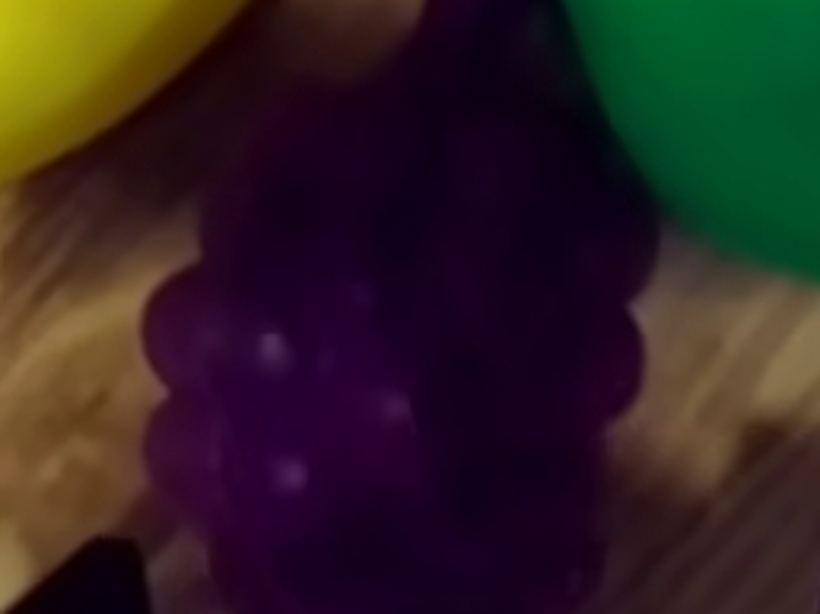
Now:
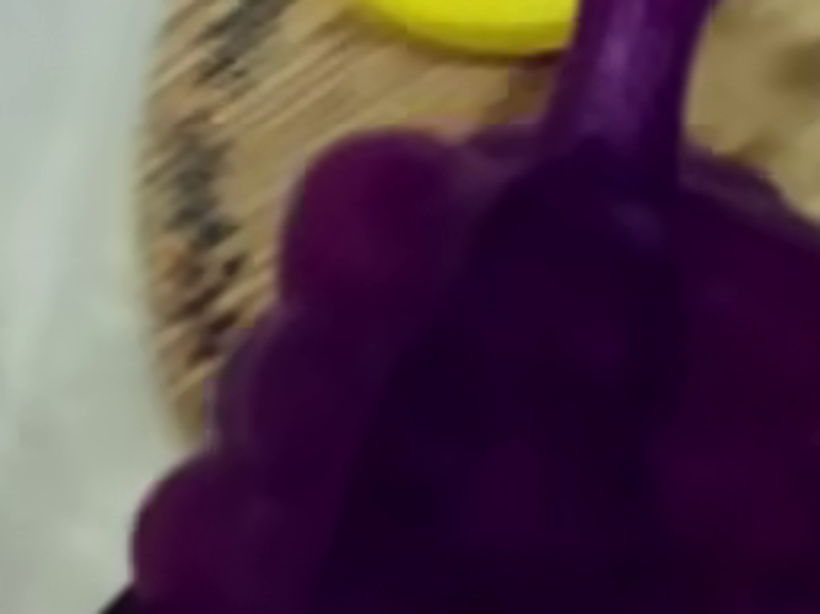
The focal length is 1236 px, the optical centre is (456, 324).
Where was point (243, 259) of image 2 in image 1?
out of view
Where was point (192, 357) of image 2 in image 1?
out of view
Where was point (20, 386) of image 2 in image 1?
out of view
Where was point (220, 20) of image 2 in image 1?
out of view
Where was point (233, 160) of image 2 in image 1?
out of view
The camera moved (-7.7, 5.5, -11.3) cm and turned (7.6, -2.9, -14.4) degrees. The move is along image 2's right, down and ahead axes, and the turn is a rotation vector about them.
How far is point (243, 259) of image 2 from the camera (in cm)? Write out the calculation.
In image 1: out of view, so can't triangulate
Estimated depth ≈ 34.4 cm
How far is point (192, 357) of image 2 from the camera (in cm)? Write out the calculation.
In image 1: out of view, so can't triangulate
Estimated depth ≈ 35.0 cm
